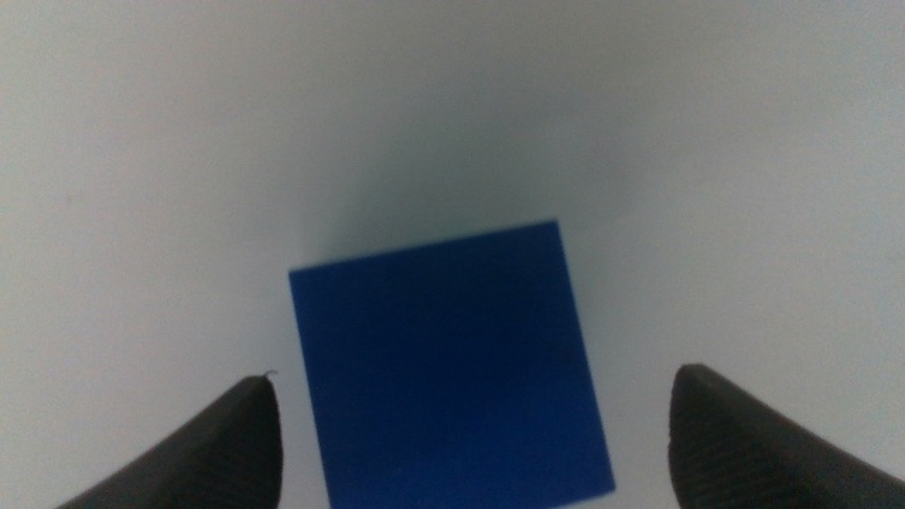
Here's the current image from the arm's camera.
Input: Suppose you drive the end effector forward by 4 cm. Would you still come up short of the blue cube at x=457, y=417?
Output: nope
